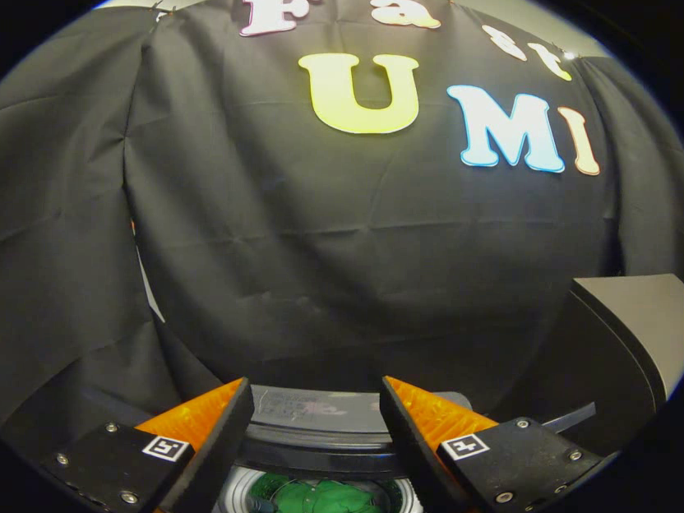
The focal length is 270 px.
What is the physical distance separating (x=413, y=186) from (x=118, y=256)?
720 mm

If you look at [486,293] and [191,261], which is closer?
[191,261]

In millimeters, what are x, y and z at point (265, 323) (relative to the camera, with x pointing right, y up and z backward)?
(-188, -189, -625)

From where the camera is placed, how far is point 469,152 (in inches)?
24.07

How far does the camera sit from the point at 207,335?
594mm

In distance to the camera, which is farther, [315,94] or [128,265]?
[315,94]

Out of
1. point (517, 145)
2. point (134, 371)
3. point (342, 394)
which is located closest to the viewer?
point (342, 394)

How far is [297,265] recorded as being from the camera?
0.62 metres

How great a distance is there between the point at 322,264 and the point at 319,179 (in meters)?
0.23

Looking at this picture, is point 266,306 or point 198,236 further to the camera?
point 266,306

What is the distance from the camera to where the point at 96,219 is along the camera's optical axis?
39.9cm

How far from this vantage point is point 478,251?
2.162 feet

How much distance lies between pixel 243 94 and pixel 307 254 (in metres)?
0.49

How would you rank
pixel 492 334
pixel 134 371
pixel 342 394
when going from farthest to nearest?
pixel 492 334
pixel 134 371
pixel 342 394

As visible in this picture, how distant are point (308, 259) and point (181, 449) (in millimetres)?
578

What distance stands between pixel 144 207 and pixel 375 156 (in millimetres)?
562

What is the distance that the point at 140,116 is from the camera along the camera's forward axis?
440 millimetres

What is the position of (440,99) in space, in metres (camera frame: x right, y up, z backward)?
(0.274, 0.493, -0.576)

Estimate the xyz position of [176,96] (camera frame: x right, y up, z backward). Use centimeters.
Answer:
(-39.5, 47.0, -45.5)

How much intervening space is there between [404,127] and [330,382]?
814mm

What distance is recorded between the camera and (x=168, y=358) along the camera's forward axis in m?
0.53

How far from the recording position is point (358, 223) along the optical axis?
62.5 centimetres

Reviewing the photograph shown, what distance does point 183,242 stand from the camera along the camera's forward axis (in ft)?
1.77
